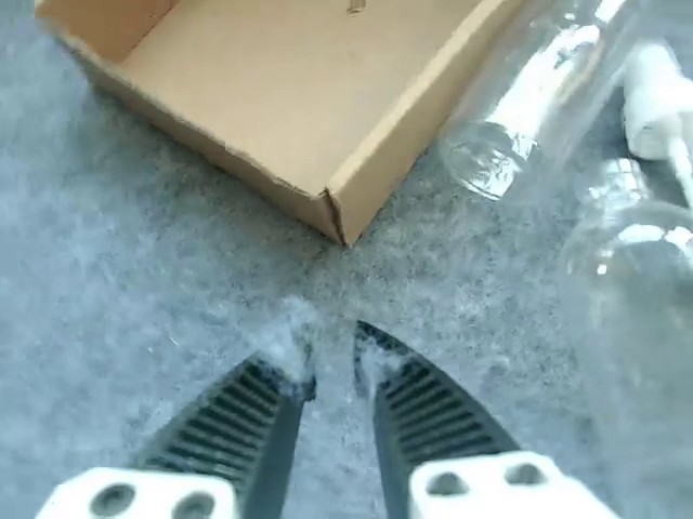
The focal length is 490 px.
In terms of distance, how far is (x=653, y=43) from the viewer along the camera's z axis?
178 millimetres

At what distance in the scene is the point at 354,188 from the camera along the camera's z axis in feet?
0.471

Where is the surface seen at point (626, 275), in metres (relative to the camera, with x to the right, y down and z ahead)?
(0.087, 0.005, 0.151)

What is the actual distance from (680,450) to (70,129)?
0.250 m

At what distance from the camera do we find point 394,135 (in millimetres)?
145

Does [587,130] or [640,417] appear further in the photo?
[587,130]

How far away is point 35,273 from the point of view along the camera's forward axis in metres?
0.192

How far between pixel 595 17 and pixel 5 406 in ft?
0.861

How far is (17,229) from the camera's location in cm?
20.1

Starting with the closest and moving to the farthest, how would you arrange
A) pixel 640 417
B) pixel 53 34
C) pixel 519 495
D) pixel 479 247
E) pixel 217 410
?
pixel 519 495 → pixel 217 410 → pixel 640 417 → pixel 479 247 → pixel 53 34

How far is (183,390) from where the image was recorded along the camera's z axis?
165mm

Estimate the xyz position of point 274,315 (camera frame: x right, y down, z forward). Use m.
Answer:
(-0.025, 0.019, 0.168)

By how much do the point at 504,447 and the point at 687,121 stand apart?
133mm

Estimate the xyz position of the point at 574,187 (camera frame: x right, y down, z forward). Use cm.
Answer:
(7.7, -2.4, 16.4)

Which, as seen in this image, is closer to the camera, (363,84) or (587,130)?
(587,130)

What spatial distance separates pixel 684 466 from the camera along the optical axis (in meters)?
0.131

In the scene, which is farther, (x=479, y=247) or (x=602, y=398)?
(x=479, y=247)

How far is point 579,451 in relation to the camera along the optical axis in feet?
0.450

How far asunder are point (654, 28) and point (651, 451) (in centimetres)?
15.0

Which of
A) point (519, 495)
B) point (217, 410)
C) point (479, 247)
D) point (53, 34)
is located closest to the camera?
point (519, 495)

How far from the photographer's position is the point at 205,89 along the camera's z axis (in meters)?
0.204

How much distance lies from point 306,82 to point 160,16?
0.083 m

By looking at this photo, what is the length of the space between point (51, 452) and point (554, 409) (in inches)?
6.48
